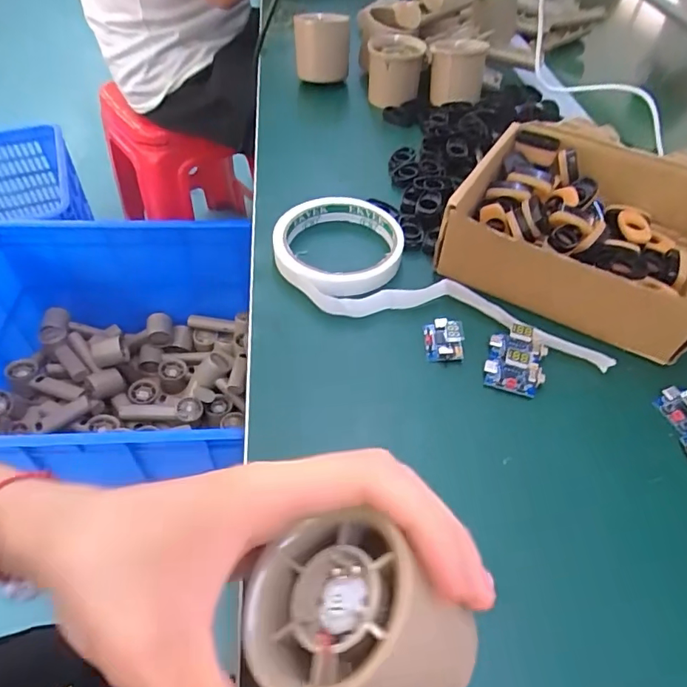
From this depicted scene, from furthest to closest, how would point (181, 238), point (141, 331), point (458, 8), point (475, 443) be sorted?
point (141, 331), point (181, 238), point (458, 8), point (475, 443)

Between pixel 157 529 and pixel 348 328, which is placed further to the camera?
pixel 348 328

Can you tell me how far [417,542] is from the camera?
15.0 centimetres

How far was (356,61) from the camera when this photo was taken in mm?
538

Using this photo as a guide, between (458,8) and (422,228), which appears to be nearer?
(422,228)

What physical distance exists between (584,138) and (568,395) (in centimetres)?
20.7

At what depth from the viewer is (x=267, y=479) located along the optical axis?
16.5cm

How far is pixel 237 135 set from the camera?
919 mm

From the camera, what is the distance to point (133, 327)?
43.96 inches

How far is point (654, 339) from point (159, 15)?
2.974 feet

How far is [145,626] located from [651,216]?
1.384ft

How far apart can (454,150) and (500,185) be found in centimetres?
8.9

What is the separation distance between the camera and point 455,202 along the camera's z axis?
0.317 metres

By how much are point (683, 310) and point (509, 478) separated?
13.7 cm

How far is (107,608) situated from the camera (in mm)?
152

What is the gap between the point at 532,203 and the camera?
1.175 feet

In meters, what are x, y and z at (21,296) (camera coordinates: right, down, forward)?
(-0.652, -0.094, 1.023)

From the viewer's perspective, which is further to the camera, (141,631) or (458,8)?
(458,8)

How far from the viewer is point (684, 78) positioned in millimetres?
1571

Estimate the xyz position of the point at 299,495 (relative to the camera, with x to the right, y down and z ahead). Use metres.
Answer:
(-0.014, 0.048, 0.159)

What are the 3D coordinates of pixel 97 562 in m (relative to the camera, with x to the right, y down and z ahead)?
(-0.078, 0.069, 0.160)

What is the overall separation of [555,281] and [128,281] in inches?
36.22

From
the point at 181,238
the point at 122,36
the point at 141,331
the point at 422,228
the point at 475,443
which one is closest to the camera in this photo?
the point at 475,443
